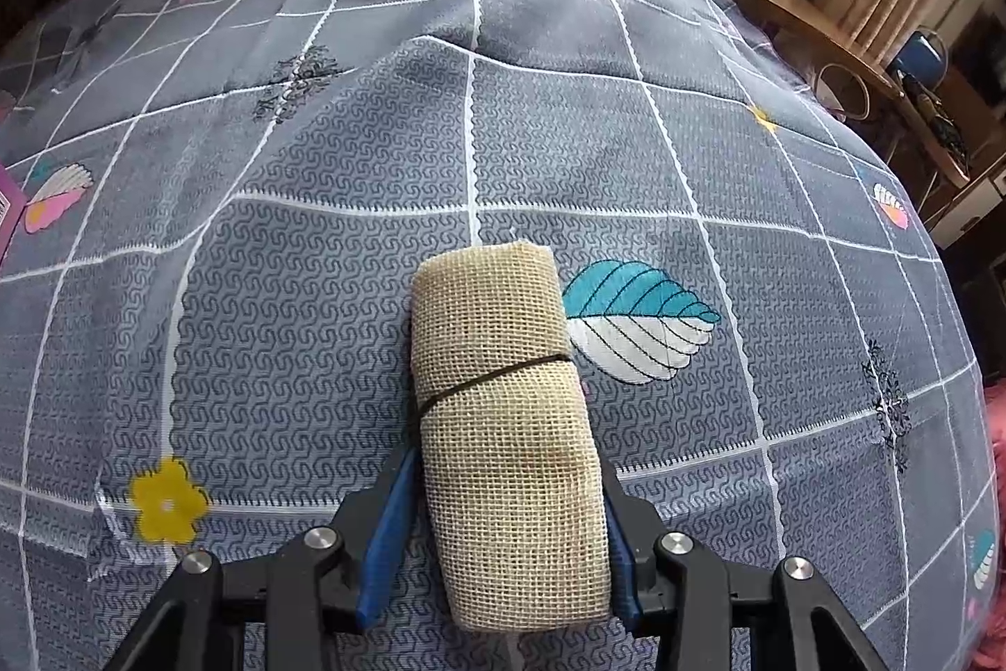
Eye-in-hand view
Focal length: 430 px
the beige burlap roll near [508, 431] width across - 42 millimetres
shallower of the beige burlap roll near [508, 431] and the grey checked bedspread near [334, 278] - the beige burlap roll
